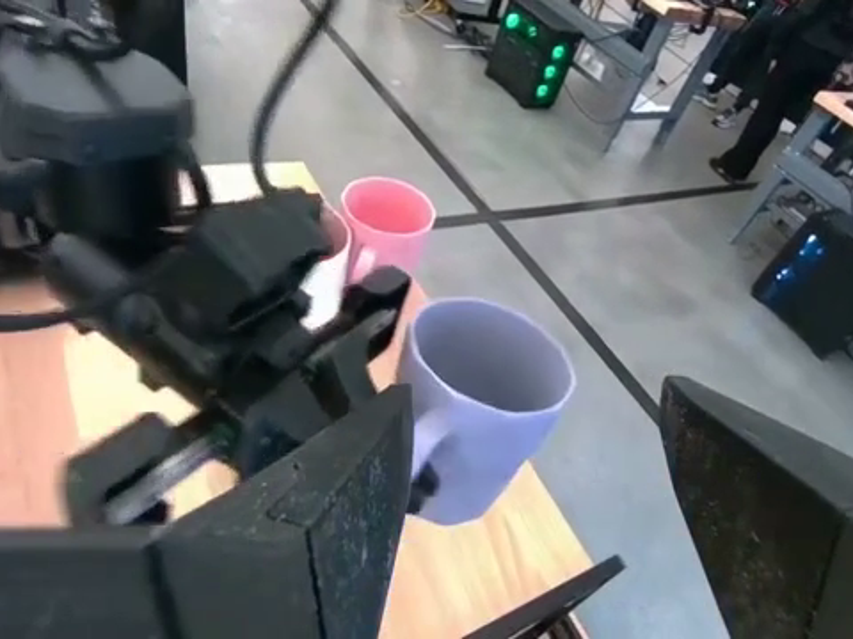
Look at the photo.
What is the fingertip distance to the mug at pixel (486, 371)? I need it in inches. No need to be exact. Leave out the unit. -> 9
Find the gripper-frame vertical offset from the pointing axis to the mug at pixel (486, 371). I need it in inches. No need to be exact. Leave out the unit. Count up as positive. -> -4
